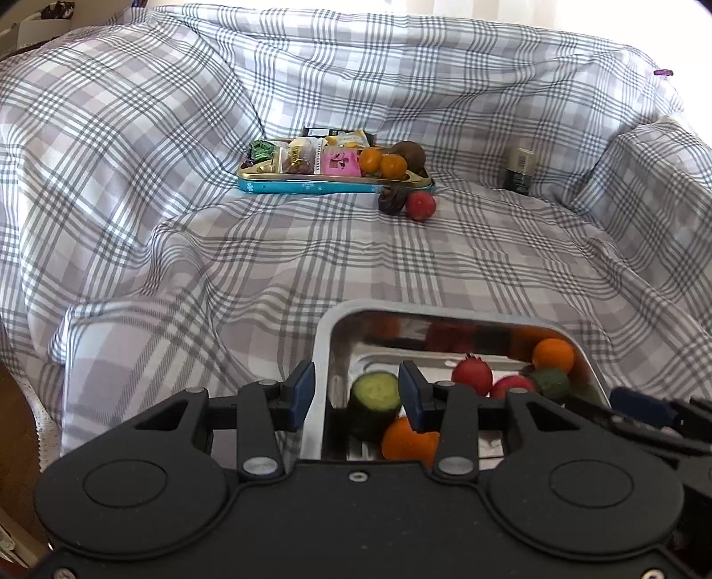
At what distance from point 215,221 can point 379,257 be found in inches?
8.09

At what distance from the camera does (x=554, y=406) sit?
8.0cm

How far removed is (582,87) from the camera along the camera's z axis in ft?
1.444

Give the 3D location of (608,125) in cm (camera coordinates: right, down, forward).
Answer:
(51.1, -33.8, 47.0)

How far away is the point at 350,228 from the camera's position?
396mm

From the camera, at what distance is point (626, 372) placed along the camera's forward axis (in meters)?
0.247

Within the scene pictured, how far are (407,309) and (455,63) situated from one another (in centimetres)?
53.3

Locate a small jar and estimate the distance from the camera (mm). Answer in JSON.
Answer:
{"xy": [519, 172], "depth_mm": 556}

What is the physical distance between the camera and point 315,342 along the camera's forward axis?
0.788ft

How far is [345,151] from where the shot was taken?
0.500 meters

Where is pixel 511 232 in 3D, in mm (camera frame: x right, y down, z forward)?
(222, -85, 443)

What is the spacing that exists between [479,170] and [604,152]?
0.927 ft

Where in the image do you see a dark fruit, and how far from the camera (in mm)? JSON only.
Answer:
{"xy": [392, 201], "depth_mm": 431}

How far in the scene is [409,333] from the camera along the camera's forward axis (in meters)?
0.276

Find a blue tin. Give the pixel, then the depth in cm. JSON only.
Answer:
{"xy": [312, 185], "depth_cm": 46.0}

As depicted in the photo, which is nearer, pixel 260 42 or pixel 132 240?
pixel 132 240

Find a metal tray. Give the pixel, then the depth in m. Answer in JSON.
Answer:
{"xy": [321, 352], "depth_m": 0.232}

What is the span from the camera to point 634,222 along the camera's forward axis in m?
0.421

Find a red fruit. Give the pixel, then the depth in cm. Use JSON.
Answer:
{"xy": [421, 206], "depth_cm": 42.3}

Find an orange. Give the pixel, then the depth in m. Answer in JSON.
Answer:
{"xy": [401, 439], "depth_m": 0.181}

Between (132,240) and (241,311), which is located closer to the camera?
(241,311)

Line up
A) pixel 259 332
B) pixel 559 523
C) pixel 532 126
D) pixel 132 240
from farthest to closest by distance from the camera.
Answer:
pixel 532 126 → pixel 132 240 → pixel 259 332 → pixel 559 523

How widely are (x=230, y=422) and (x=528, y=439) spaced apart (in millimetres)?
82
